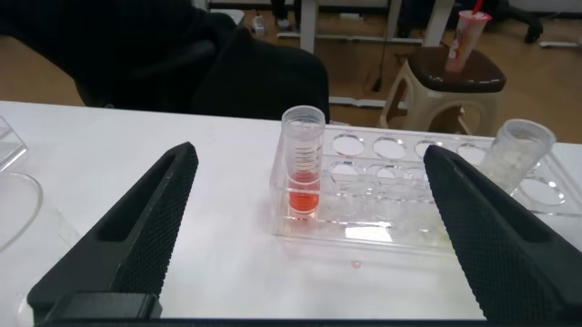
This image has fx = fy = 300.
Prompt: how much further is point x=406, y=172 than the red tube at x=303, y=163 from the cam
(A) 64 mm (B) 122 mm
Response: (A)

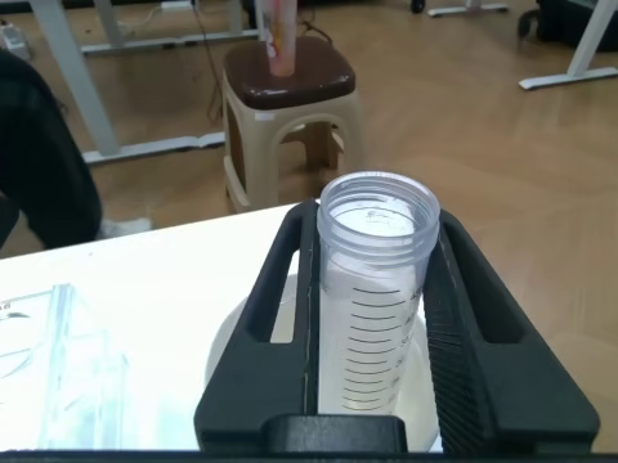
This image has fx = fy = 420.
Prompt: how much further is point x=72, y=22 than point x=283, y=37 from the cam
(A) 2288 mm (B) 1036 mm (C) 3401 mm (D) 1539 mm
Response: (D)

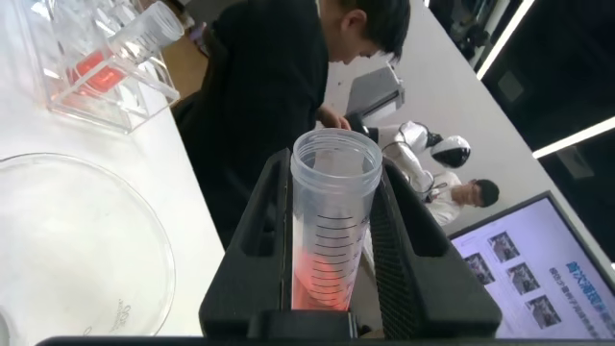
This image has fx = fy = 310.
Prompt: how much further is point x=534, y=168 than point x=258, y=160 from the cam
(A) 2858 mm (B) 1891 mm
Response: (B)

